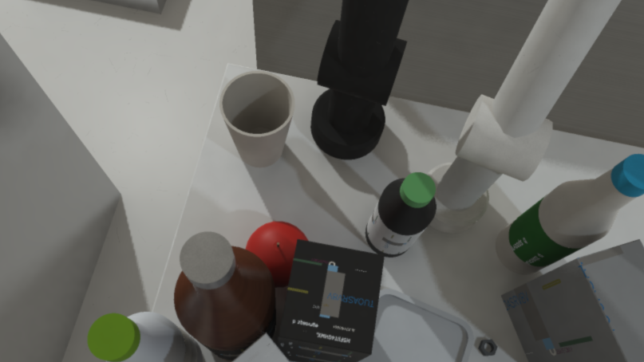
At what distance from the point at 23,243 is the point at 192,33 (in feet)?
2.666

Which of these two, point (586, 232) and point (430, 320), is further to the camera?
point (430, 320)

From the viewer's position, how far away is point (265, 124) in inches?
26.38

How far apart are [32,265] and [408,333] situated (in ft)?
2.399

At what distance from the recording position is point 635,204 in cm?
67.8

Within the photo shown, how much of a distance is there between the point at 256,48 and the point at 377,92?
473mm

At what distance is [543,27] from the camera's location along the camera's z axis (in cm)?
42.0

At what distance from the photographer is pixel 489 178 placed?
1.741ft

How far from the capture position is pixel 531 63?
17.08 inches

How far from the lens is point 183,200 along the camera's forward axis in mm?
1373

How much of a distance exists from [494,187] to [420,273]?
0.470 ft

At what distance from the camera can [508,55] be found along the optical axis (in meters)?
0.849

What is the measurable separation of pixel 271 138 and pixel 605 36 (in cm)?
50.8

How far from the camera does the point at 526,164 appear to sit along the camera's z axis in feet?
1.565

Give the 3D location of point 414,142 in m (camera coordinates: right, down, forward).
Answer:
(0.114, -0.048, 0.688)

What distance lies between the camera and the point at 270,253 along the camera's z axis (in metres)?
0.559

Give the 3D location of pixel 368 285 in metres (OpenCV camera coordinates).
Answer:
(0.034, 0.077, 0.412)

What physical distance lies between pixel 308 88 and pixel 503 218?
0.934 ft

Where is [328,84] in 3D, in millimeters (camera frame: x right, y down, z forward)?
(6, -95, 550)
